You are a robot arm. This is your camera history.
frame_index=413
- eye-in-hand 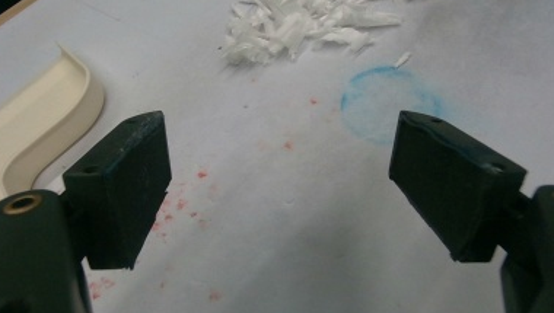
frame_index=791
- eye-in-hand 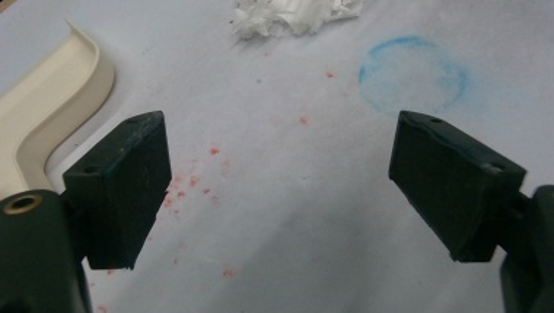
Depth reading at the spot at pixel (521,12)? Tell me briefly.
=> 14.9 cm.
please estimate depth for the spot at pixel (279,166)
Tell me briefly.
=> 14.2 cm from the camera.
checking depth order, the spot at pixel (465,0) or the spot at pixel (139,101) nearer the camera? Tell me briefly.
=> That's the spot at pixel (465,0).
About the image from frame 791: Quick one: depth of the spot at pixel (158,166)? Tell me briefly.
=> Its depth is about 9.9 cm.
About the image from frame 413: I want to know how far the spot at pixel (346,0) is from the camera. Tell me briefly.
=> The depth is 20.3 cm.
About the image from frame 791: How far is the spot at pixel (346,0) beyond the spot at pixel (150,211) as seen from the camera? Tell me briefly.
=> I'd say 8.6 cm.
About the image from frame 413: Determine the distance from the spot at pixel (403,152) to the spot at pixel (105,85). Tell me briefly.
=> Around 20.6 cm.
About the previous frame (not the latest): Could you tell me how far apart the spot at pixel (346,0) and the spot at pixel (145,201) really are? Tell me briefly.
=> They're about 18.0 cm apart.
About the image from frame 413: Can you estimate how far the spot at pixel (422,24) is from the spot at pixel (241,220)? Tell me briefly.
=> 14.7 cm or so.
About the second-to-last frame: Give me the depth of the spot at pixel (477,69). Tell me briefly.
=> About 15.5 cm from the camera.
